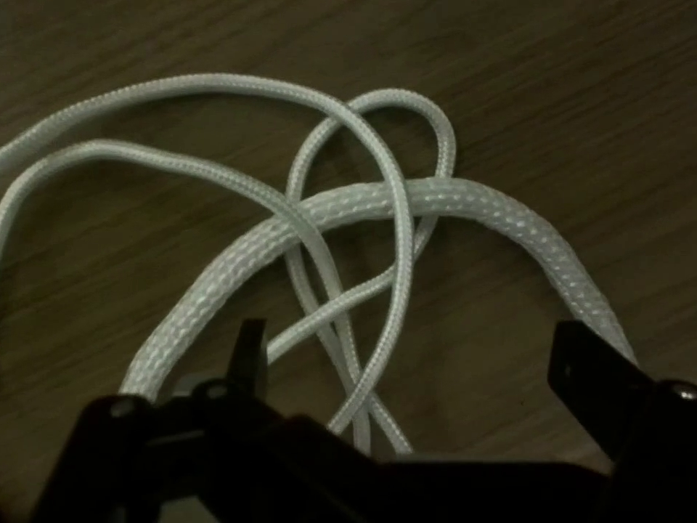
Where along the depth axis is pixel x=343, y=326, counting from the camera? About 209 mm.
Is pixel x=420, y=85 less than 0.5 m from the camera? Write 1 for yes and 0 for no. 1
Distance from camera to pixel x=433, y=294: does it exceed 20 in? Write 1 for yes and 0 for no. 0
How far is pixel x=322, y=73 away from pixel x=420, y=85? I'd say 38 mm.
